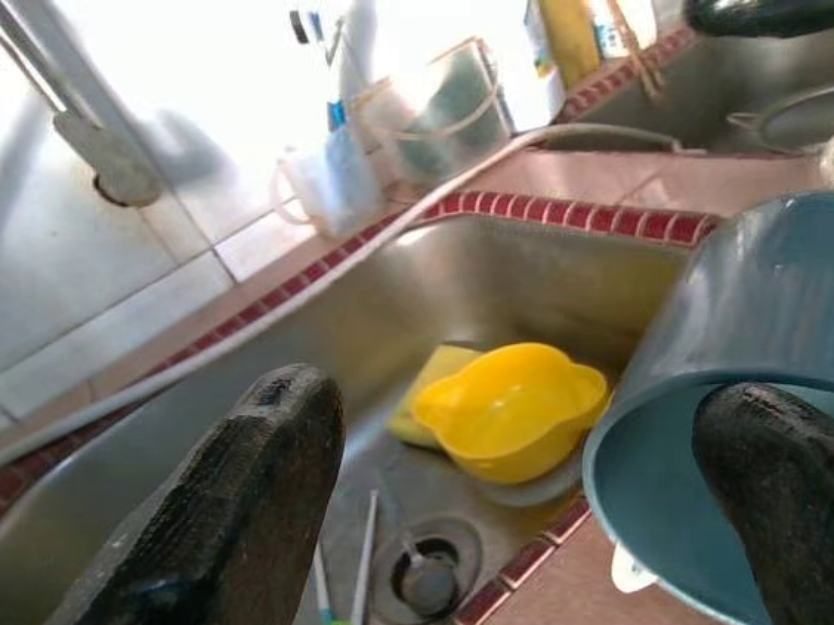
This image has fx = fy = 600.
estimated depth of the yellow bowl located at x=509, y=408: 44.5 cm.
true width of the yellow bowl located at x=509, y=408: 10.6 cm.
